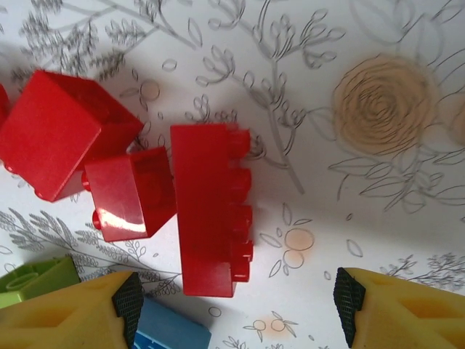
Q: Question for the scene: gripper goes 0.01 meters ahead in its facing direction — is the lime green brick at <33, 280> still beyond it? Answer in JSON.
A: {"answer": true}
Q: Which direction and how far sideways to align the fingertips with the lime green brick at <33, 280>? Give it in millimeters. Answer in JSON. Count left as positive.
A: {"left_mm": 93}
